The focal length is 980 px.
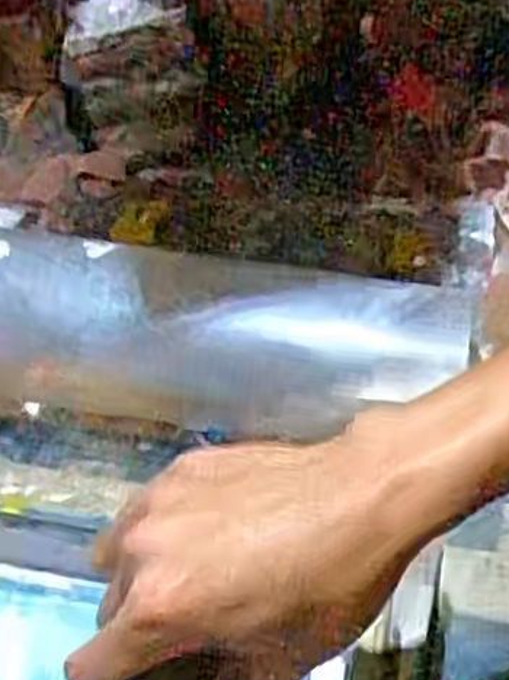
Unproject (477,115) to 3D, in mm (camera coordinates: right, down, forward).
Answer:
(150, -150, 661)

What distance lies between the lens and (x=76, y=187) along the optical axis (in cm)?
67.9

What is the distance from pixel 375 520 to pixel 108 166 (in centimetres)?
41.8

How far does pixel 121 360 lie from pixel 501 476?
272mm

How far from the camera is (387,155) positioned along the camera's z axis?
2.166ft

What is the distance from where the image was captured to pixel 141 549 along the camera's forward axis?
0.33 m

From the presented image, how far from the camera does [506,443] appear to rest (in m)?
0.33

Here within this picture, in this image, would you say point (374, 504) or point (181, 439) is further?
point (181, 439)

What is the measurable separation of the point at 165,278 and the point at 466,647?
0.25 meters

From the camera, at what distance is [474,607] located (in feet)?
1.55

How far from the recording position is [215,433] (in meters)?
0.56

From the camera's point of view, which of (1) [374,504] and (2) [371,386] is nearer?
(1) [374,504]

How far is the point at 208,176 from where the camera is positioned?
68.5 cm

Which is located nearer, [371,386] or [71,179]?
[371,386]

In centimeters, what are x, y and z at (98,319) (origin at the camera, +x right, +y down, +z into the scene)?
(-8.5, -1.1, 54.9)

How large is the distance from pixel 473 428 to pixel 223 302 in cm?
22.6

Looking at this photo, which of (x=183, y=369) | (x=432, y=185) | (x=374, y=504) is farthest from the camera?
(x=432, y=185)

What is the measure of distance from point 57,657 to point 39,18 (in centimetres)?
48.7

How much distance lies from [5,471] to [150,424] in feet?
0.29

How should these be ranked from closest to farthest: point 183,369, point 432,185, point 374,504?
point 374,504 → point 183,369 → point 432,185

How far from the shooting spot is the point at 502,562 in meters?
0.48

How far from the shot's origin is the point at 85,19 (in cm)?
77.6

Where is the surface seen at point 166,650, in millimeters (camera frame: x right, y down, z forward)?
(-29, 103, 324)
